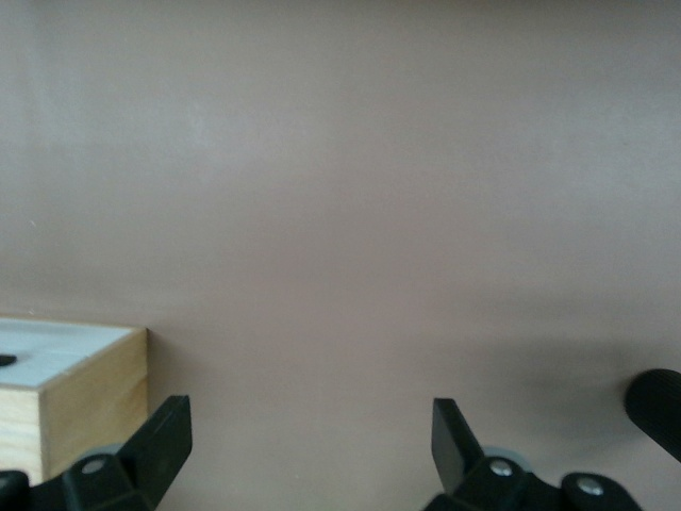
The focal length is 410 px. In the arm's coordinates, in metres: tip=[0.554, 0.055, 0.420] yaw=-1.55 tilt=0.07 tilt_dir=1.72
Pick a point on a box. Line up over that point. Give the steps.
Box: pixel (75, 383)
Going straight down, the gripper lands at: (352, 262)
Gap right in the picture ≈ -0.309 m
Gap up in the picture ≈ -0.117 m
Picture right, in the arm's axes = (cos(yaw), sin(yaw)) = (cos(-1.55), sin(-1.55)) = (0.021, -1.000)
Picture up, in the arm's axes = (-sin(yaw), cos(yaw)) = (1.000, 0.021)
Move = gap right × picture right + gap up × picture up = -0.309 × (0.021, -1.000) + (-0.117) × (1.000, 0.021) = (-0.123, 0.307) m
Target = tip + move = (0.554, 0.055) + (-0.123, 0.307) = (0.431, 0.362) m
Length of the move = √((-0.123)² + 0.307²) = 0.331 m
Lined up to begin with (within 0.02 m)? 0.331 ≥ 0.02, so no
